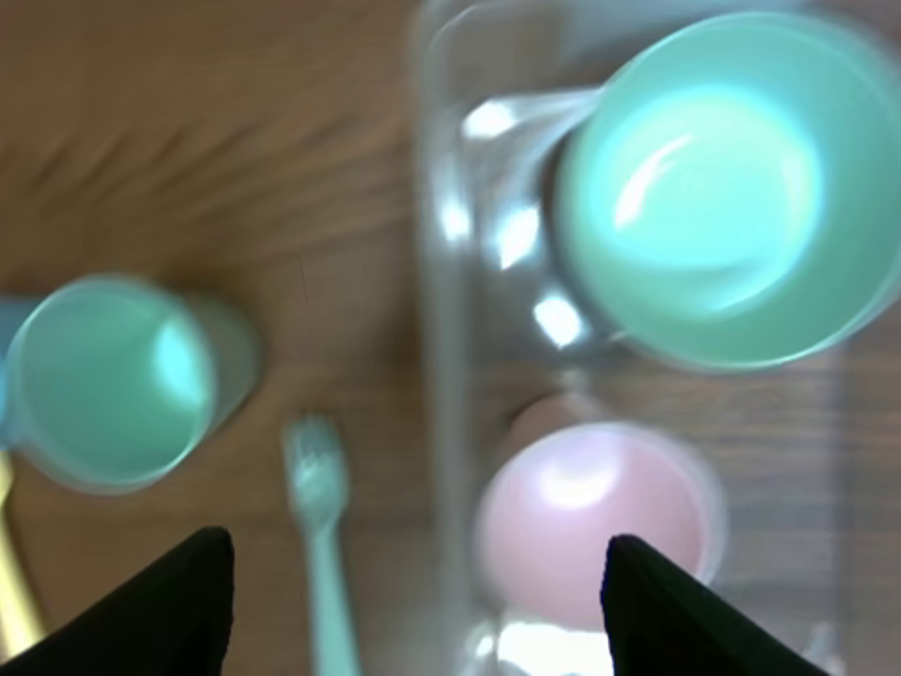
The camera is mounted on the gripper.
Operator: Compute the distance along the gripper's forward axis from the finger tips to the green bowl located at (751, 198). Use a full sentence.
Robot: The approach depth from the fingertips to the green bowl located at (751, 198) is about 180 millimeters.
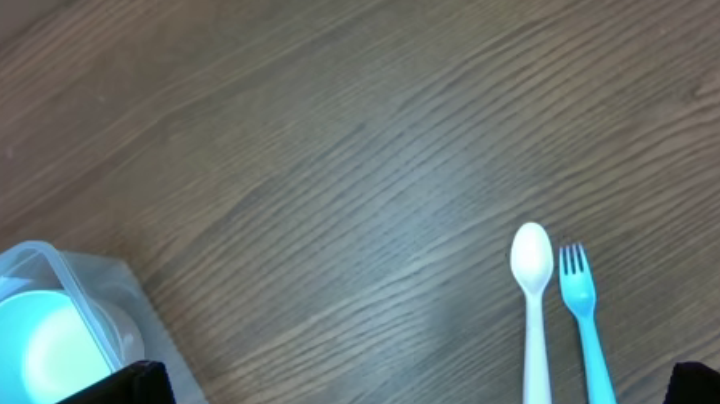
Operator: Compute the distance along the gripper's forward axis from the finger tips to the blue fork located at (576, 274). Use a full sentence.
Robot: The approach depth from the fingertips to the blue fork located at (576, 274) is about 271 millimeters.
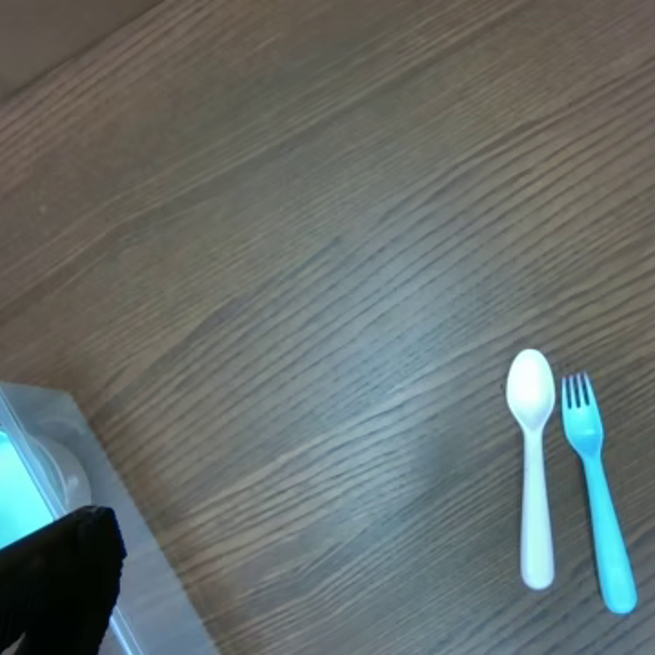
Operator: Compute the distance along the gripper's forward axis from the finger tips to the white spoon located at (532, 381). Use a full sentence.
Robot: The approach depth from the fingertips to the white spoon located at (532, 381) is about 281 millimeters.
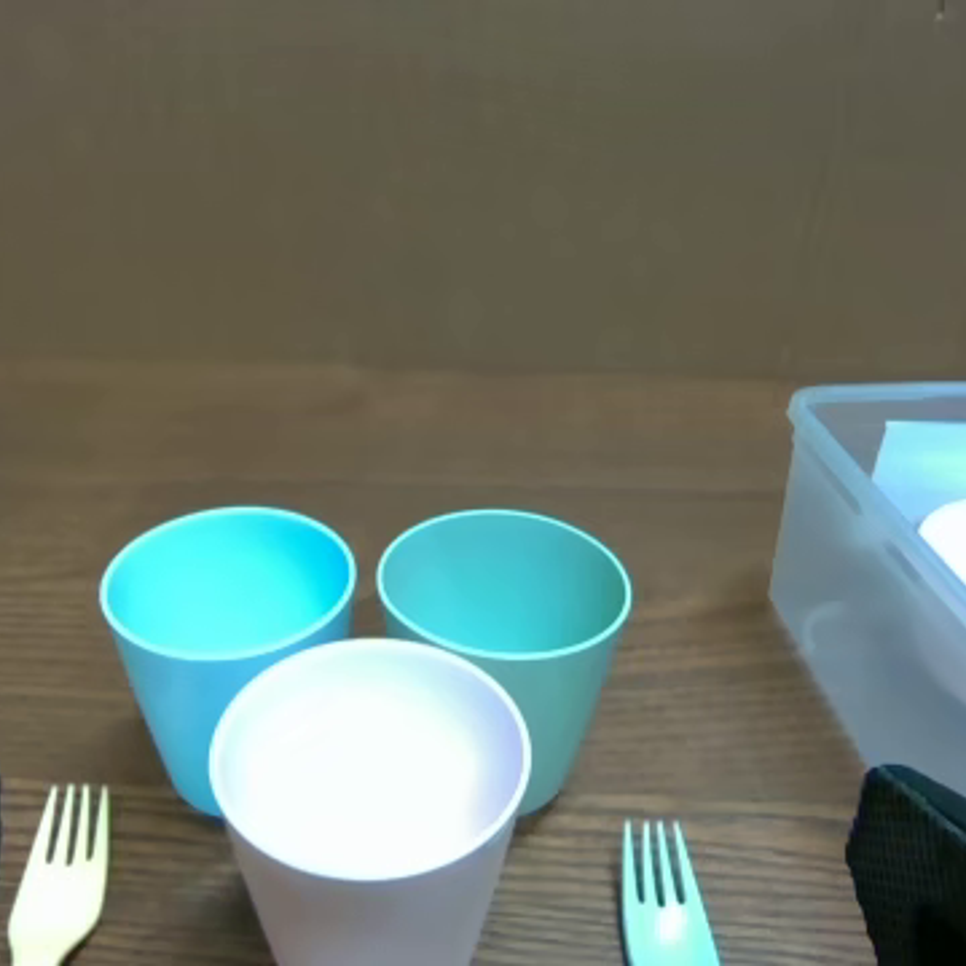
Operator: Compute the distance along the gripper's forward axis from the finger tips to the blue cup located at (229, 586). Use a full sentence.
Robot: The approach depth from the fingertips to the blue cup located at (229, 586) is about 185 millimeters.
